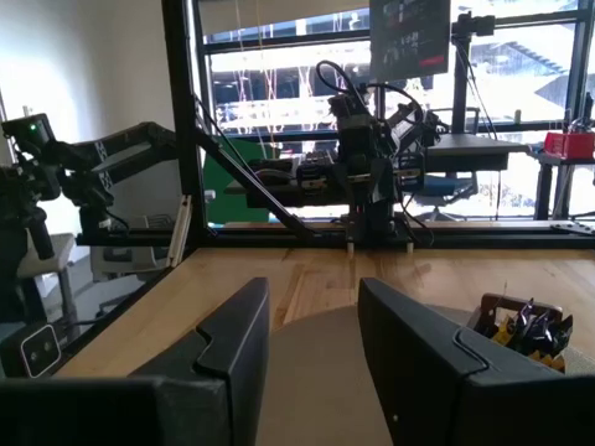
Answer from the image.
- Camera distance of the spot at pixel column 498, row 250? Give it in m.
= 0.721
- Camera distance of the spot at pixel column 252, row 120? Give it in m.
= 3.521
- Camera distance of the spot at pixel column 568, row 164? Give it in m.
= 2.211
